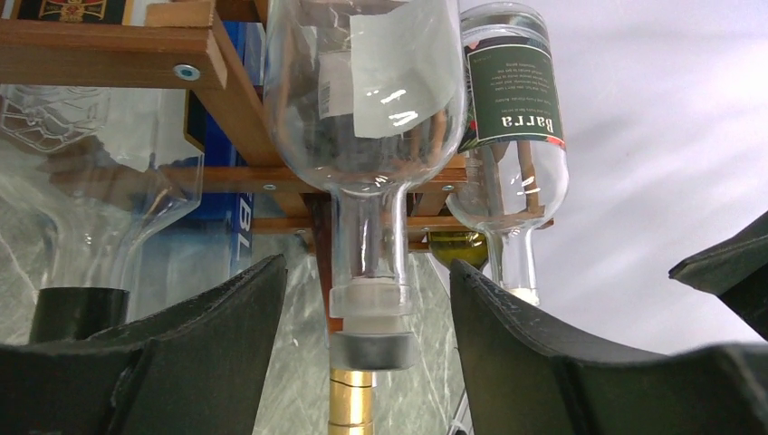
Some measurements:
If the wine rack at 109,54 were pushed directly away from the centre of the photo, which way would it move in the image, right or left? -> left
Which side edge, left or right, would the wine rack at 109,54 leave the frame through if it took the shortest horizontal path out? -> left
